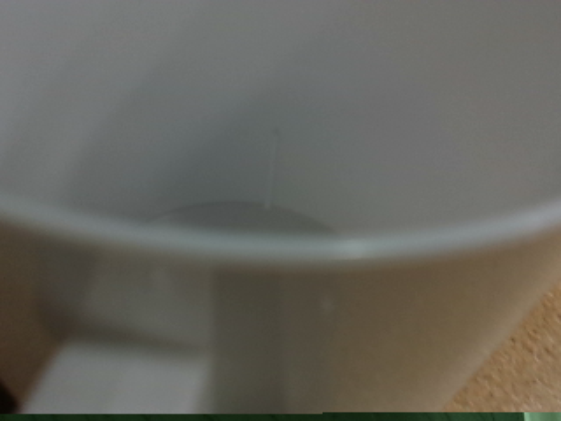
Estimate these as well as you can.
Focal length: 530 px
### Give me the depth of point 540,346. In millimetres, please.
184

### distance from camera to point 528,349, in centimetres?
18.2

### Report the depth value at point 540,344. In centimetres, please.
18.4

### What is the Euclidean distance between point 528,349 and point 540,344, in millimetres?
6

